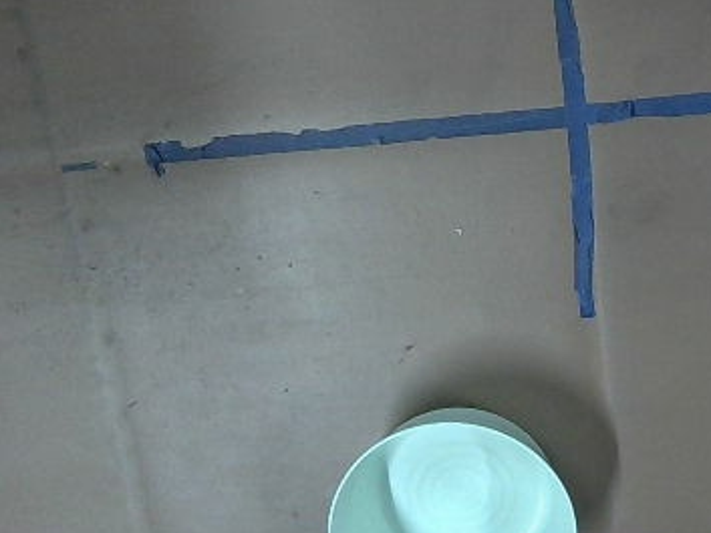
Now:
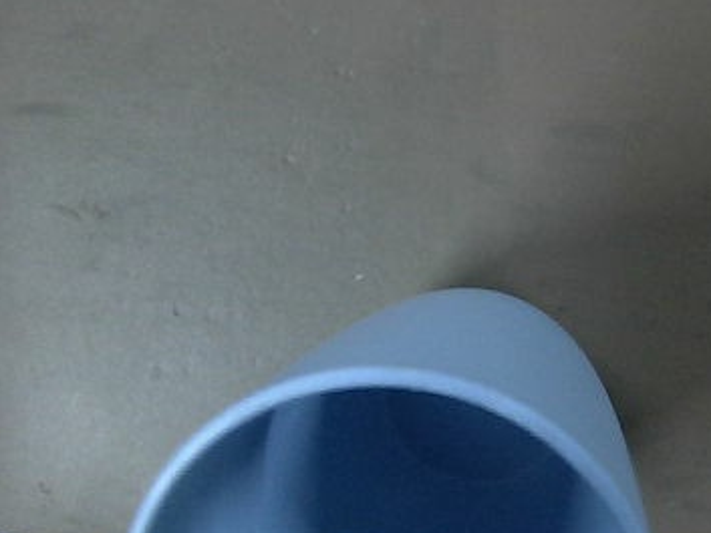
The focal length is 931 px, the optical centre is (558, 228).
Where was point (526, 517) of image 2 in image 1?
out of view
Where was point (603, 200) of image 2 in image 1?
out of view
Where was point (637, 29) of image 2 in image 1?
out of view
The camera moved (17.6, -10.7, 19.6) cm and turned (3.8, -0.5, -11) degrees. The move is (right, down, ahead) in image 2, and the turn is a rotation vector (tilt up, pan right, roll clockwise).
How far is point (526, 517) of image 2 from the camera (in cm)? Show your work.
In image 1: out of view, so can't triangulate
Estimated depth ~ 22.2 cm
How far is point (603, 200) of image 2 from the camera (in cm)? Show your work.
In image 1: out of view, so can't triangulate
Estimated depth ~ 22.4 cm
